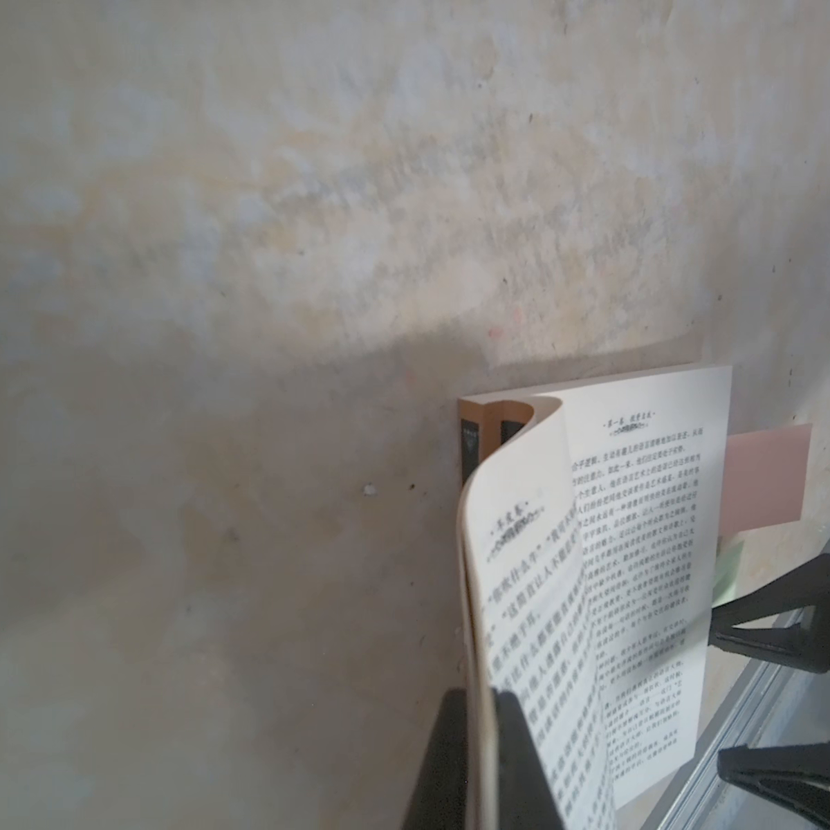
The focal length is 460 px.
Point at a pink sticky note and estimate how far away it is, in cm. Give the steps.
Pixel: (766, 474)
Opposite edges: (761, 527), (769, 429)
Span in pixels = √((769 - 761)² + (527 - 429)²) = 98 px
Actual span ≈ 4.9 cm
Distance = focal length · actual span / span in pixels = 460 · 4.9 / 98 = 23.0 cm
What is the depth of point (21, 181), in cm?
7.9
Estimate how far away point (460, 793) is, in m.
0.065
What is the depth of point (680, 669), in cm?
23.6
